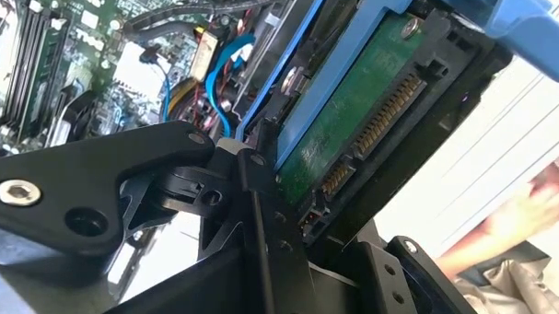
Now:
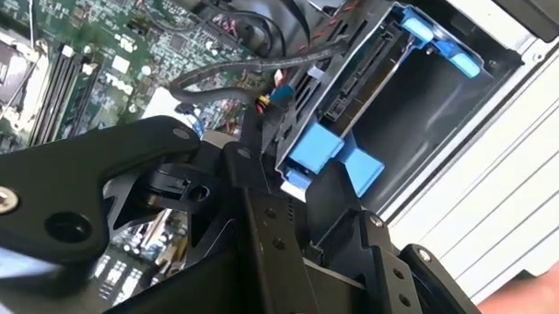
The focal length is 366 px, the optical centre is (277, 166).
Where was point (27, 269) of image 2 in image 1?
on the gripper
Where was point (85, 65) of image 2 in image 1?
[53, 20]
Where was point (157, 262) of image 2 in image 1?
hidden
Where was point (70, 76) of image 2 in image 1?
[40, 32]
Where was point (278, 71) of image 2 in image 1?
[240, 21]
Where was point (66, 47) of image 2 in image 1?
[33, 2]
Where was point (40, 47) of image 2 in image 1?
[8, 2]
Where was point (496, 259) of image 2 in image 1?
[463, 206]
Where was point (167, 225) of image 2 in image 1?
hidden
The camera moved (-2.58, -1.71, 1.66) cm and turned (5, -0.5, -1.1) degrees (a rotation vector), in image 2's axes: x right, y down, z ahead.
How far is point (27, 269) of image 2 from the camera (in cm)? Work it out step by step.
Same point in image 1: it moves with the camera, so can't triangulate
Estimated depth ≈ 6.1 cm
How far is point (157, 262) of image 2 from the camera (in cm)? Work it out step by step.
Same point in image 1: hidden, so can't triangulate
Estimated depth ≈ 41.9 cm
